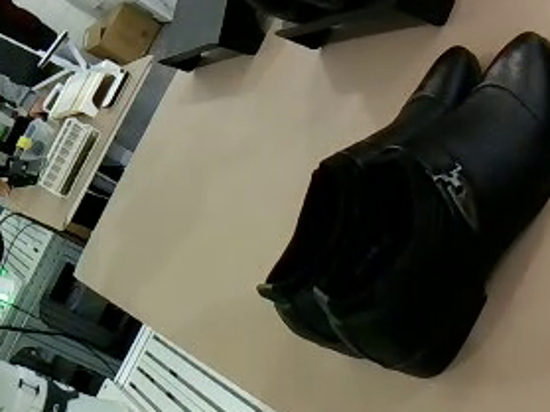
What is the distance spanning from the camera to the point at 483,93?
504 mm

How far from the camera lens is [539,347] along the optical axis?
1.393 ft

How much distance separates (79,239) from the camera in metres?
2.114

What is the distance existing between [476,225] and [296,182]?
32.8 centimetres

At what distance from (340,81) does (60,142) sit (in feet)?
5.840

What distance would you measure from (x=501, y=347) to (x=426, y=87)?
0.752ft

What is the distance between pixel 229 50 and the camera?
3.334 ft

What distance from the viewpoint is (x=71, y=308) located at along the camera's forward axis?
2.189 meters

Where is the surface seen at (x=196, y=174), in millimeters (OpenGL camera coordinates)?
(-108, 44, -985)

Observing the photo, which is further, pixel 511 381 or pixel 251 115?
pixel 251 115

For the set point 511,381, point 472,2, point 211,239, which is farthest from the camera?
point 211,239

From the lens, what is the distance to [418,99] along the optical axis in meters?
0.571

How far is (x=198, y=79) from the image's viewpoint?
1167 millimetres

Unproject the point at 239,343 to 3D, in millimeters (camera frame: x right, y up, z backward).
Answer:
(-33, -134, -691)

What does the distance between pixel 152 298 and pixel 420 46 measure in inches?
18.11

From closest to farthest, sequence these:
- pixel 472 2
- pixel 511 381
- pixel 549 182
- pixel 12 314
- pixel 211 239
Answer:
pixel 511 381, pixel 549 182, pixel 472 2, pixel 211 239, pixel 12 314

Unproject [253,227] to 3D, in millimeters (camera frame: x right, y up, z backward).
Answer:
(-23, -24, -784)

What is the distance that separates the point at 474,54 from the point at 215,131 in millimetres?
470

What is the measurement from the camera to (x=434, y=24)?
682 mm

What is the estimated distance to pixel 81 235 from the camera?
2.097m

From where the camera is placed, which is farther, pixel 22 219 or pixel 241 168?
pixel 22 219

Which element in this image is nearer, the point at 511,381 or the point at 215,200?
the point at 511,381

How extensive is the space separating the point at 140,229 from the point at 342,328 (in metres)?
0.647
